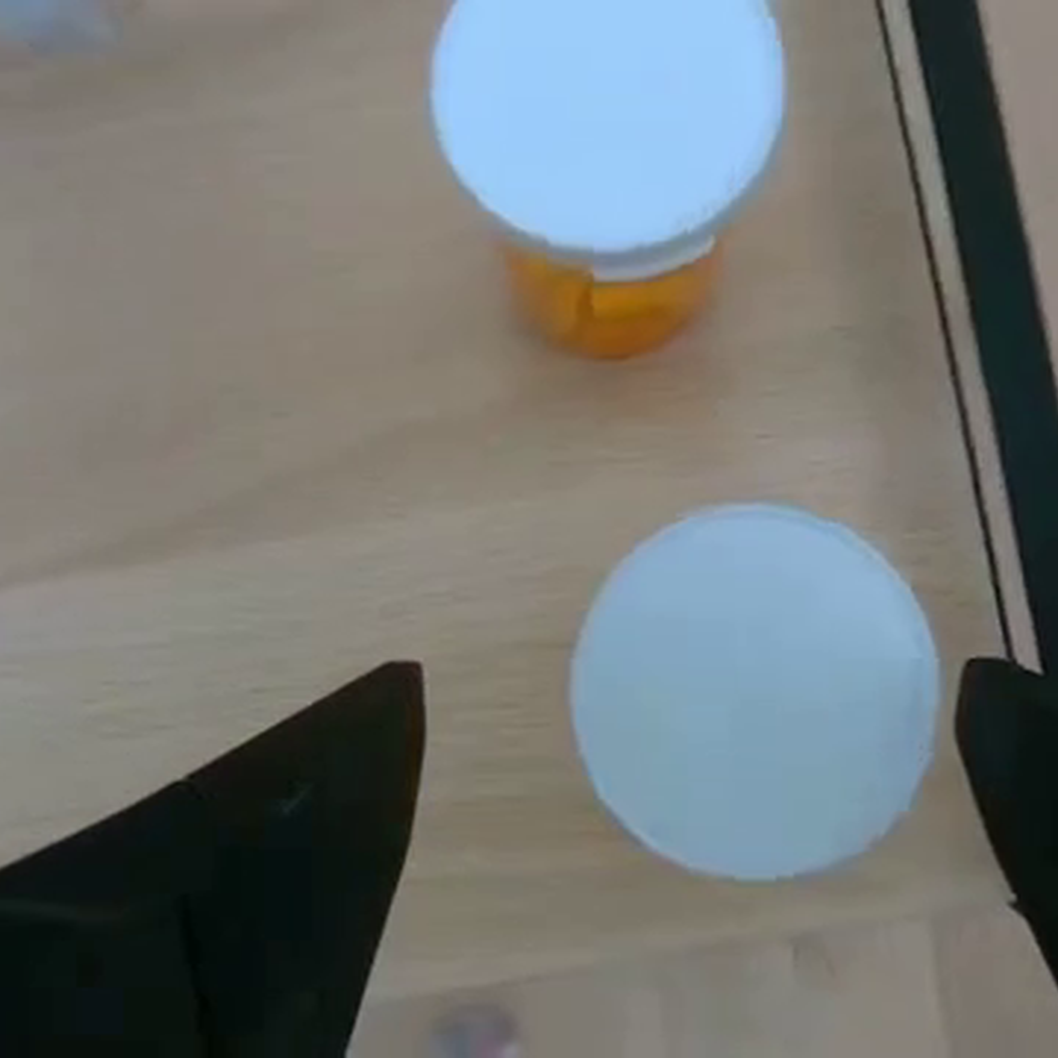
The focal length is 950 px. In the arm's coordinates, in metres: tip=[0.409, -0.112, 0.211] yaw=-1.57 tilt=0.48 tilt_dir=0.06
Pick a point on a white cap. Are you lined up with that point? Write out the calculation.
White cap: pixel (753, 686)
Spot straight below the gripper: (685, 692)
Gap right in the image: about 0.008 m
Gap up in the image: about 0.001 m
Image right, in the arm's axes = (cos(yaw), sin(yaw)) = (cos(-1.57), sin(-1.57)) = (0.001, -1.000)
Image up, in the arm's axes = (-sin(yaw), cos(yaw)) = (1.000, 0.001)
Move = gap right * image right + gap up * image up = 0.008 * (0.001, -1.000) + 0.001 * (1.000, 0.001) = (0.001, -0.008) m
New position = tip + move = (0.409, -0.112) + (0.001, -0.008) = (0.410, -0.120) m
Length of the move = sqrt(0.001^2 + (-0.008)^2) = 0.008 m
Lined up (within 0.02 m)? 0.008 < 0.02, so yes
